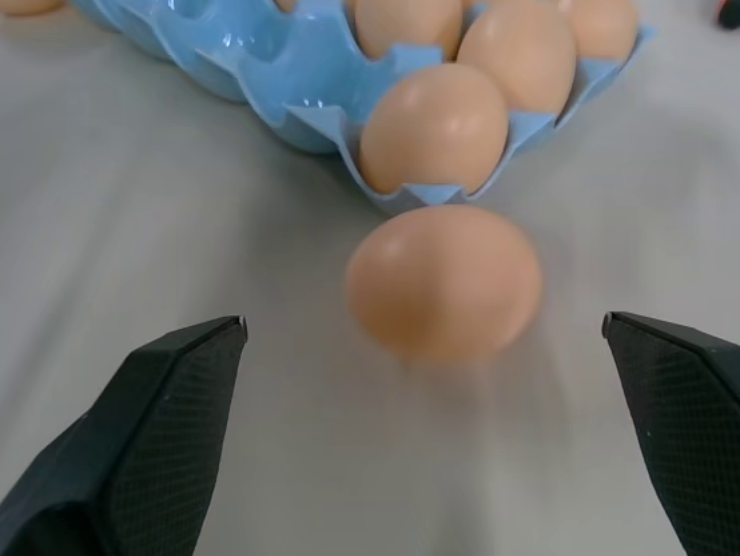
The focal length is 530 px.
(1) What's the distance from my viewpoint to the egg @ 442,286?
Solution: 13.3 centimetres
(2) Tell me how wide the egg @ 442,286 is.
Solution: 5.5 centimetres
